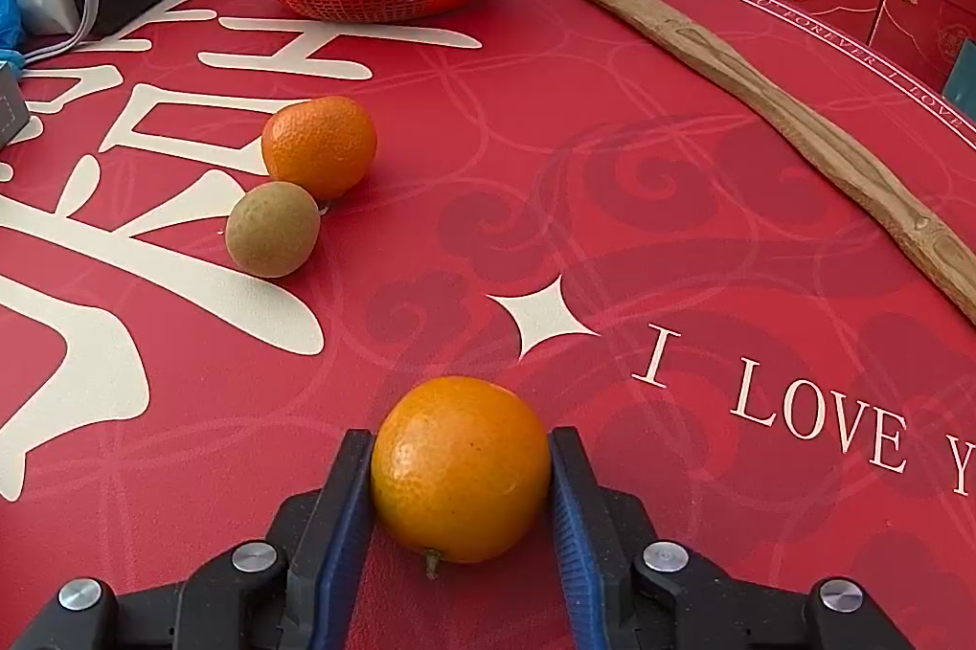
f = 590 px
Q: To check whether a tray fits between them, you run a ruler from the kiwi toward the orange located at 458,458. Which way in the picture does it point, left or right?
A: Right.
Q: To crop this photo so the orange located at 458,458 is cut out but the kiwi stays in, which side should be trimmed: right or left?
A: Right.
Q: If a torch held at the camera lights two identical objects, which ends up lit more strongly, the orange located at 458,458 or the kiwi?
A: The orange.
